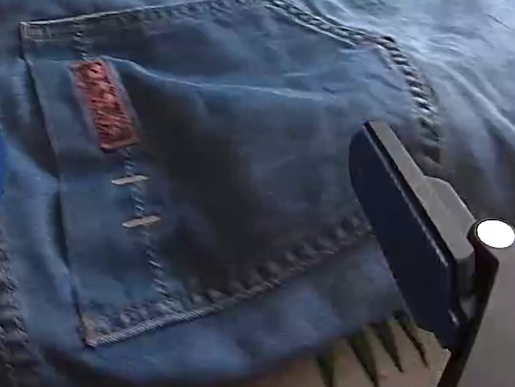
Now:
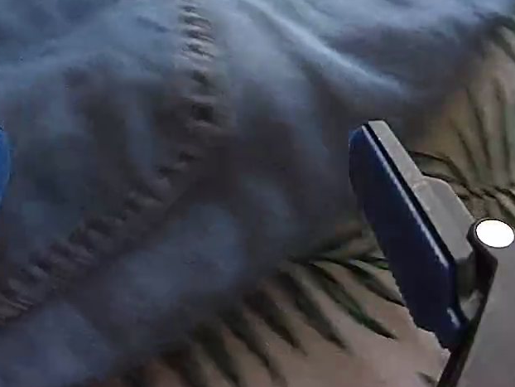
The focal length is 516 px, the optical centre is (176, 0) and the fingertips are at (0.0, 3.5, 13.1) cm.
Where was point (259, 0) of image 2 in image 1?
[457, 73]
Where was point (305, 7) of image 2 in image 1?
[487, 84]
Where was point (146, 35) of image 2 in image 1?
[379, 86]
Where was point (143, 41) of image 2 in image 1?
[379, 90]
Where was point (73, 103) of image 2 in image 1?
[335, 130]
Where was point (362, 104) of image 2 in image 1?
out of view
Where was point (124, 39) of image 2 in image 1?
[359, 87]
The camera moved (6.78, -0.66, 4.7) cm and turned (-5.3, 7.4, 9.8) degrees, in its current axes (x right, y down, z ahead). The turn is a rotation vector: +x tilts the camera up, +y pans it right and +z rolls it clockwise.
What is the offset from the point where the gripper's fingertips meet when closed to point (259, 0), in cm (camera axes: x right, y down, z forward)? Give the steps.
Same point in image 1: (457, 73)
Lens distortion: too large to triangulate
Estimated depth ~ 16.9 cm
Right of the camera = (x - centre x) * depth / focal length = (259 - 176) * 16.9 / 516 = 2.7 cm
Down from the camera = (y - centre y) * depth / focal length = (0 - 0) * 16.9 / 516 = 0.0 cm
Offset = (right, down, depth) - fingertips = (2.7, 0.0, 16.9) - (0.0, 3.5, 13.1) = (2.7, -3.5, 3.8) cm
Between the fingers? no
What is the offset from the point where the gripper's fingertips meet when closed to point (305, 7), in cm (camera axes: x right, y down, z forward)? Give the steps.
Same point in image 1: (487, 84)
Lens distortion: too large to triangulate
Estimated depth ~ 16.8 cm
Right of the camera = (x - centre x) * depth / focal length = (305 - 176) * 16.8 / 516 = 4.2 cm
Down from the camera = (y - centre y) * depth / focal length = (7 - 0) * 16.8 / 516 = 0.2 cm
Offset = (right, down, depth) - fingertips = (4.2, 0.2, 16.8) - (0.0, 3.5, 13.1) = (4.2, -3.3, 3.7) cm
Between the fingers? no
